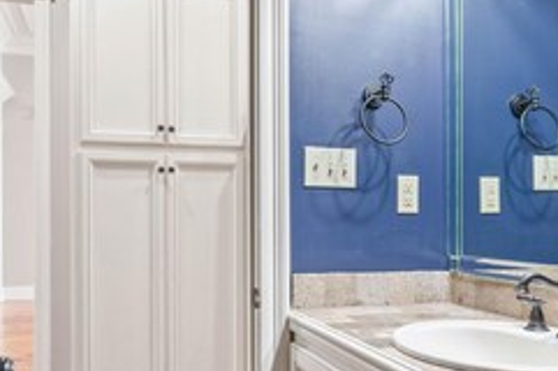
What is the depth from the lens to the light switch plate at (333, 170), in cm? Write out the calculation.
Opposite edges: (303, 167), (357, 167)
True size parallel to the image plane ≈ 15.6 cm
Apparent size = 357 - 303 = 54 px
Focal length ≈ 630 px
Depth = focal length · true size / apparent size = 630 · 15.6 / 54 = 182.0 cm
